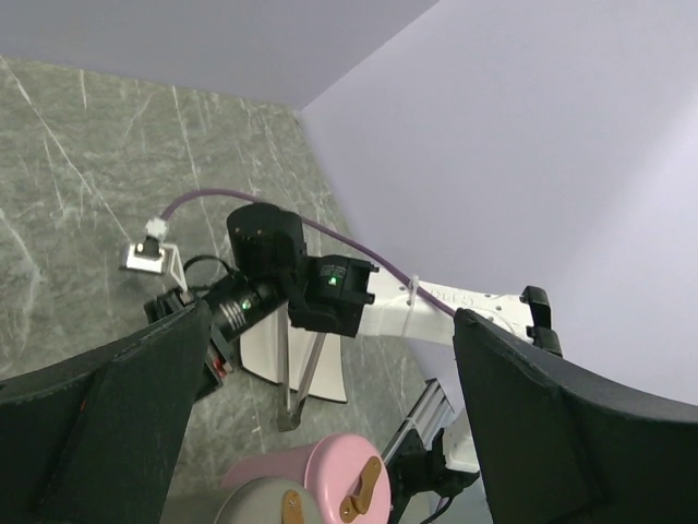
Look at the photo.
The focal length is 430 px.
The distance between the lens and the white square plate near (x=262, y=367) is fifty-seven centimetres.
The distance from the camera to the surface at (x=360, y=162) comes out to ninety-seven centimetres.
The straight-line distance between the surface at (x=639, y=283) and the surface at (x=458, y=171) is thirty-nine centimetres.
The 3D distance between the surface at (x=165, y=438) and the white square plate near (x=262, y=367) comes to forty-seven centimetres.
From the lens, the surface at (x=639, y=283) is about seventy-seven centimetres away.
The z-distance from the camera to the surface at (x=170, y=300) is thirty-nine centimetres.
Weighing the surface at (x=335, y=346) against the surface at (x=165, y=438) for camera distance, the nearer is the surface at (x=165, y=438).
